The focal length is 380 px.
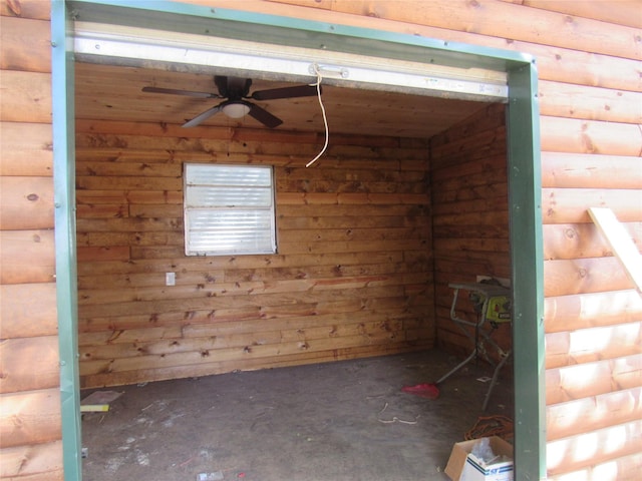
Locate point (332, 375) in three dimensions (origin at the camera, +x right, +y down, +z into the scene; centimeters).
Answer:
(12, 139, 389)

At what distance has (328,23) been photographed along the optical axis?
131cm

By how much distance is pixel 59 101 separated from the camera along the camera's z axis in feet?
3.64

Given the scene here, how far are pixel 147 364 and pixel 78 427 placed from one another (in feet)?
9.49

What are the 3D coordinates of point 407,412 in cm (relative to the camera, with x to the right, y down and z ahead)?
(69, 136, 300)

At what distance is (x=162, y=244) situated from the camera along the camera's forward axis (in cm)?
380

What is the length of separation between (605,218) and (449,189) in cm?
291

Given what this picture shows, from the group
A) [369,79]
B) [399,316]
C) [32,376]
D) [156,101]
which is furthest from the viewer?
[399,316]

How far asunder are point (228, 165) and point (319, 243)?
51.2 inches

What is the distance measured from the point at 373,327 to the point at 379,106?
2.48 m

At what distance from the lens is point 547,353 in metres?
1.60

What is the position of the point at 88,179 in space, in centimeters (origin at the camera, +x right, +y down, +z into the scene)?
(-224, -58, 365)

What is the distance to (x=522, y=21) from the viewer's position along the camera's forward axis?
63.7 inches

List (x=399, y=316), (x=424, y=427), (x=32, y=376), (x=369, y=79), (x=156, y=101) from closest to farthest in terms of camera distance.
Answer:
1. (x=32, y=376)
2. (x=369, y=79)
3. (x=424, y=427)
4. (x=156, y=101)
5. (x=399, y=316)

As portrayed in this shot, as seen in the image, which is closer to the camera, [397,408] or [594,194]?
[594,194]

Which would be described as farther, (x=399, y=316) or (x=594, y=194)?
(x=399, y=316)

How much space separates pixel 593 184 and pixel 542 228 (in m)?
0.38

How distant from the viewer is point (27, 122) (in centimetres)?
110

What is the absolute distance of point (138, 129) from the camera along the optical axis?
3.76m

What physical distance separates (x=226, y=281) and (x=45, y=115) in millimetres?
2996

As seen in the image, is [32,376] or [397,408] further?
[397,408]

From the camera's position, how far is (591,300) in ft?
5.51

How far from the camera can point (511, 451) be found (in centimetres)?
199
